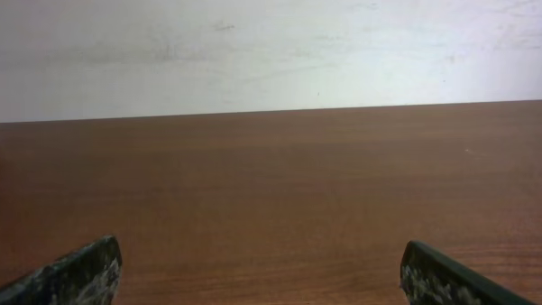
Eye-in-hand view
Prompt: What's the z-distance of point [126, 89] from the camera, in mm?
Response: Looks like 589mm.

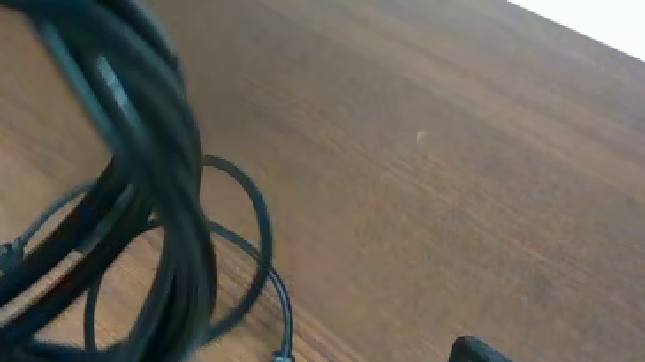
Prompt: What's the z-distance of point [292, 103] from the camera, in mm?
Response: Looks like 528mm.

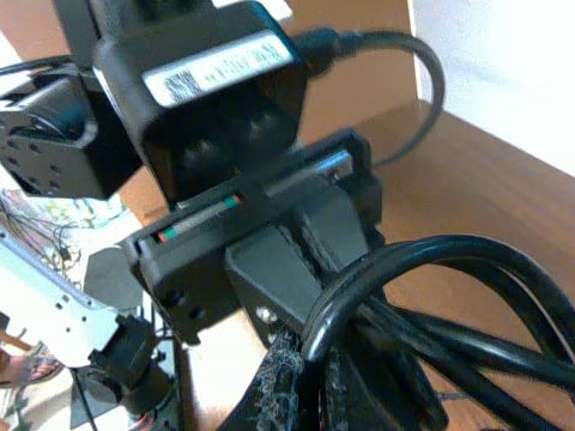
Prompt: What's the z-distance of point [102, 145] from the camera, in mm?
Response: Looks like 210mm.

